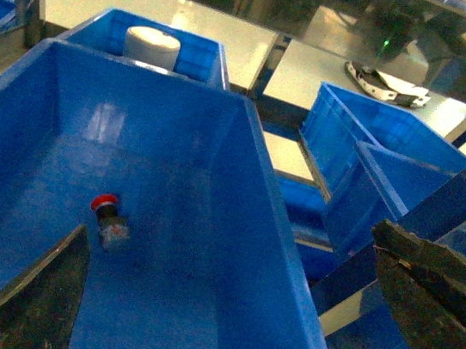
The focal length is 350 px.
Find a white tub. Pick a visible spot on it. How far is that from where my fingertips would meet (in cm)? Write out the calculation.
Where the fingertips would meet: at (226, 244), depth ≈ 10.0 cm
White tub: at (154, 46), depth ≈ 86.5 cm
Forward = object depth - fingertip depth = 86.5 - 10.0 = 76.5 cm
Right of the fingertips ≈ -11.4 cm
Down from the fingertips ≈ -32.2 cm
Straight-line distance = sqrt(forward^2 + right^2 + down^2) = sqrt(76.5^2 + (-11.4)^2 + (-32.2)^2) = 83.8 cm
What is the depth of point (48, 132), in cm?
60.1
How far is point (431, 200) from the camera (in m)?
0.30
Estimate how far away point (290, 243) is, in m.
0.34
